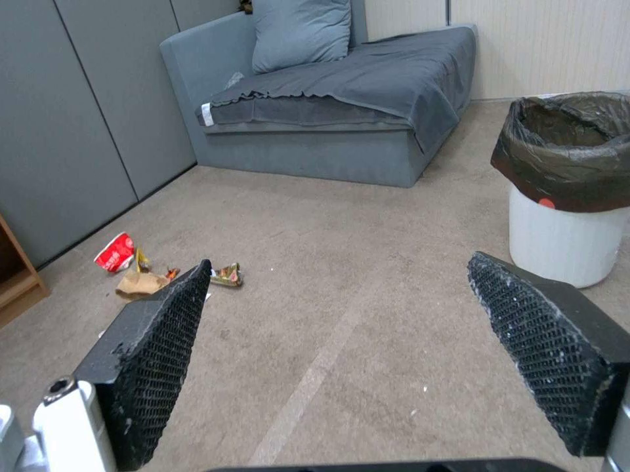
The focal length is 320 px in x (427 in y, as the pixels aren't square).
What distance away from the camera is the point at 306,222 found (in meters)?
1.169

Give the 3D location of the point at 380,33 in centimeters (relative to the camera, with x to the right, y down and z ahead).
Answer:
(37.1, -86.8, 177.7)

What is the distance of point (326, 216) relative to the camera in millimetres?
1176

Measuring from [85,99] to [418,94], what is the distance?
145.1cm

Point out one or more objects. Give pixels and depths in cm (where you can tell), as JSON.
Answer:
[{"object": "garbage", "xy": [143, 267]}, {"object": "trash bin", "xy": [568, 191], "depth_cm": 60.3}]

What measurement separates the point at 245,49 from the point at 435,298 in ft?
5.647

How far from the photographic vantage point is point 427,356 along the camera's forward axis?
26.57 inches

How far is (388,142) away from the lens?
1.150 metres

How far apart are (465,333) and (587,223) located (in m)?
0.282

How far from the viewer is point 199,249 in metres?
1.209

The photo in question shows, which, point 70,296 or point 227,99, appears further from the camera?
point 227,99

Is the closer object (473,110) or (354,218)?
(354,218)

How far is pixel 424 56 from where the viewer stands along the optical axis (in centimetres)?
120.8

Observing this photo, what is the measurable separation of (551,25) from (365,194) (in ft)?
3.260

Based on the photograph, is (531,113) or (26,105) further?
(26,105)

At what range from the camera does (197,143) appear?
1.881 meters

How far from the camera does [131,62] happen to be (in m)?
1.596

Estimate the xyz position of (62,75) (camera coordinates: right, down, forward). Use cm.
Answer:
(-108.8, -53.9, 137.8)
